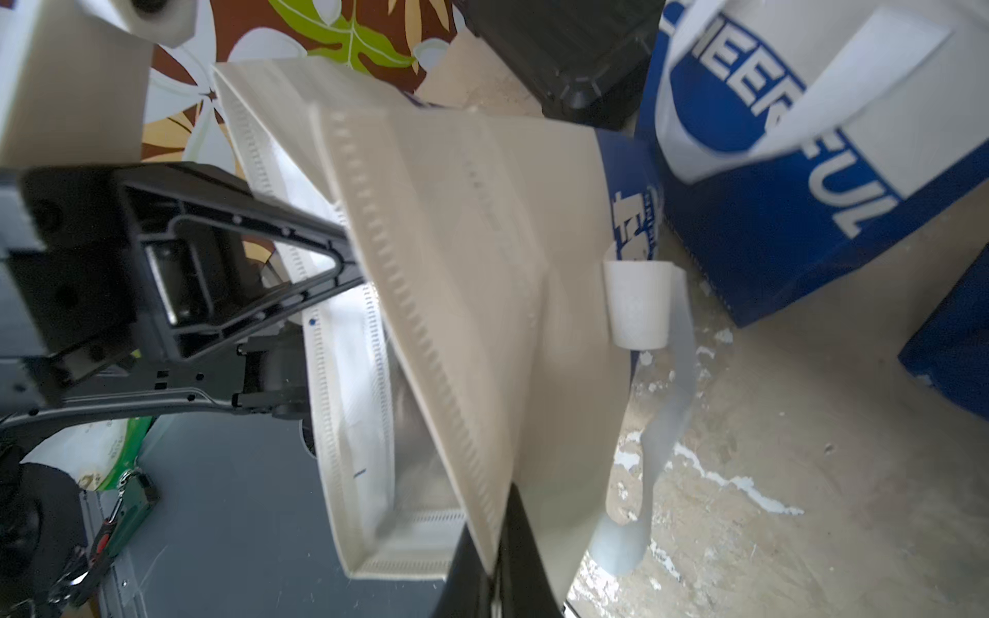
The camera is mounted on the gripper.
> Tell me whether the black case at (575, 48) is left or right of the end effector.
right
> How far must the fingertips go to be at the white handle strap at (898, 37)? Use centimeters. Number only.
22.3
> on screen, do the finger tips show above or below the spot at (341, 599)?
above
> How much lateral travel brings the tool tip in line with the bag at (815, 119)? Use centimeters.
15.1 to the right
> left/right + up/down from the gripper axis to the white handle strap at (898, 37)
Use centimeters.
15.9 to the right, 11.6 up
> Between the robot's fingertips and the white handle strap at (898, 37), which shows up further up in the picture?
the white handle strap at (898, 37)
